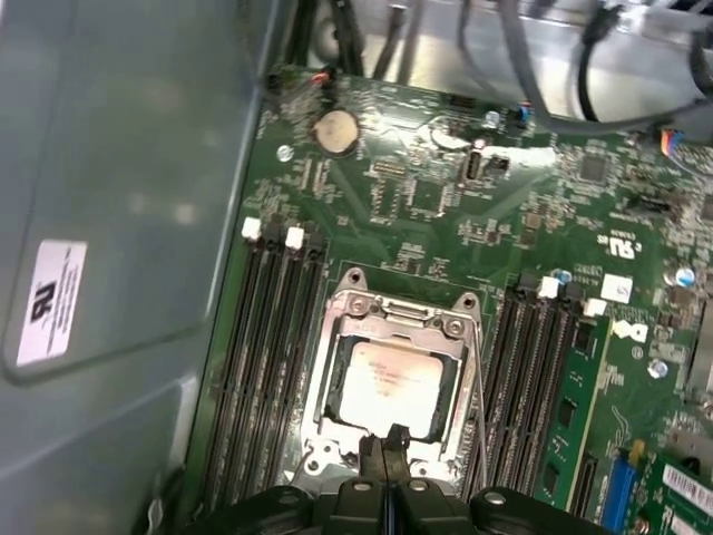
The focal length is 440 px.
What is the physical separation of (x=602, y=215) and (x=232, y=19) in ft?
0.609

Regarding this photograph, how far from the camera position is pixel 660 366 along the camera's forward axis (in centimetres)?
20.5

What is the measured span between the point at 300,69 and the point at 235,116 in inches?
1.77

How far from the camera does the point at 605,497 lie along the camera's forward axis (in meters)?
0.208

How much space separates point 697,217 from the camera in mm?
206

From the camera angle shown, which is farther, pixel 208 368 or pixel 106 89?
pixel 208 368

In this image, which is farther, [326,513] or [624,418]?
[624,418]

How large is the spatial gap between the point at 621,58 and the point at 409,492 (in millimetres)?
234

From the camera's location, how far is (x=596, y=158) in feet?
0.685

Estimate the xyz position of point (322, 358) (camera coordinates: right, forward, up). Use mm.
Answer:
(-16, 215, -41)

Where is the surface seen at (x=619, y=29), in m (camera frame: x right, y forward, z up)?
(0.135, 0.222, 0.124)

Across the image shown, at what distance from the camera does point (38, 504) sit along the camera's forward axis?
0.123m

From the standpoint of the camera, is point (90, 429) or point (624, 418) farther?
point (624, 418)

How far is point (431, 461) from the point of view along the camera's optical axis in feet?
0.689

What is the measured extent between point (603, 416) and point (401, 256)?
12.3 cm

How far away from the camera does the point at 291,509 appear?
99 millimetres

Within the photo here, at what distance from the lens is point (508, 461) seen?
0.209 metres
